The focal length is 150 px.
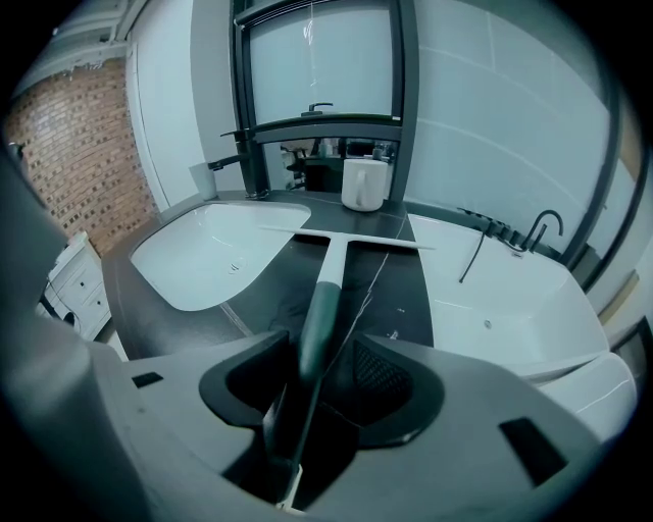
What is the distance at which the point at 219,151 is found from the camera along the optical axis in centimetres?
65.3

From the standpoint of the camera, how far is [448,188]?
63.9 centimetres

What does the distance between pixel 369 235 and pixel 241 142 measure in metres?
0.373

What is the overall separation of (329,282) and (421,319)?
90 mm

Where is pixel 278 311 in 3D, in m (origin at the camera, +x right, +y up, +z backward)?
(-0.041, -0.048, -0.130)

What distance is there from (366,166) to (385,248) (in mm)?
144

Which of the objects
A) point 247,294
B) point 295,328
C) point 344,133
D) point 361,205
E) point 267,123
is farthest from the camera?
point 267,123

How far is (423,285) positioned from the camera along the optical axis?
0.146 meters

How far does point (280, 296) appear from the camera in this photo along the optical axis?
14.3 centimetres

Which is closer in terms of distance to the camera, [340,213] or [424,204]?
[340,213]

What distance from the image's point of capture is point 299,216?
0.309 metres

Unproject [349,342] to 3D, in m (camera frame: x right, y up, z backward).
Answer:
(0.019, -0.064, -0.106)

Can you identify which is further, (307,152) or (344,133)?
(307,152)

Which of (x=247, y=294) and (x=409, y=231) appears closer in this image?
(x=247, y=294)

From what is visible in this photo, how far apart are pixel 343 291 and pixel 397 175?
72.3cm

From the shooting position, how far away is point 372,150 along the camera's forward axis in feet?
2.139

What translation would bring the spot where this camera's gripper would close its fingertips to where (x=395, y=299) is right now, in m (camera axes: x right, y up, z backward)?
(0.074, 0.014, -0.027)

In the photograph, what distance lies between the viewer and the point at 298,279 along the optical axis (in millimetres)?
158

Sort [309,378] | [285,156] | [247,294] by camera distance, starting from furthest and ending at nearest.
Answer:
[285,156] > [247,294] > [309,378]

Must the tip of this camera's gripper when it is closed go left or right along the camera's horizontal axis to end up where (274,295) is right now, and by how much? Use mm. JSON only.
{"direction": "left", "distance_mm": 41}

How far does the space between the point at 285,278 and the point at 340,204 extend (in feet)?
0.736

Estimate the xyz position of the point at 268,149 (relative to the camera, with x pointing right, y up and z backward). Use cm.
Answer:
(-35.8, 70.5, -84.3)

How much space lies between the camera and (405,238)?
0.217 m

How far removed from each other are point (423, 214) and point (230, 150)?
1.174 meters

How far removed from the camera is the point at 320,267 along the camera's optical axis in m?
0.170

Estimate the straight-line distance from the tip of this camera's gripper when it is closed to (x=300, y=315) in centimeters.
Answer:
2.3

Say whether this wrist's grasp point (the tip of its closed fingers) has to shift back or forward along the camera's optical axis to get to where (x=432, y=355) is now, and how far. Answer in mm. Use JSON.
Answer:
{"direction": "back", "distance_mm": 52}
